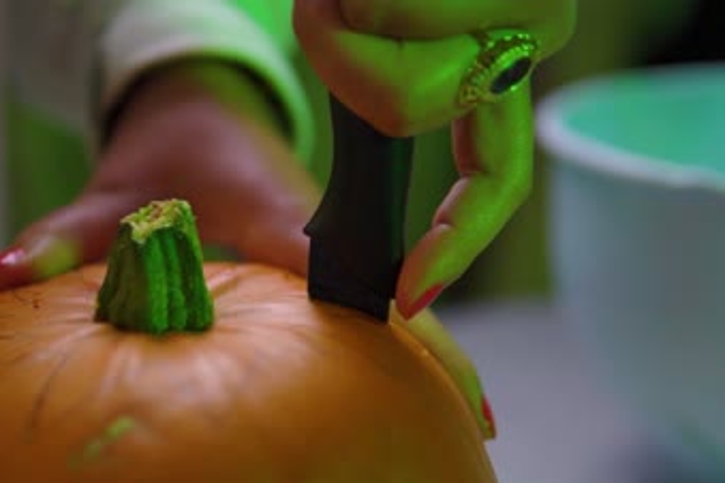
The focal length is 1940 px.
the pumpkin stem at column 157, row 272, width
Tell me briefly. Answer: Looks like 3.1 cm.
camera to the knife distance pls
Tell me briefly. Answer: Close to 60.5 cm.
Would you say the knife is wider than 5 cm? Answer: no
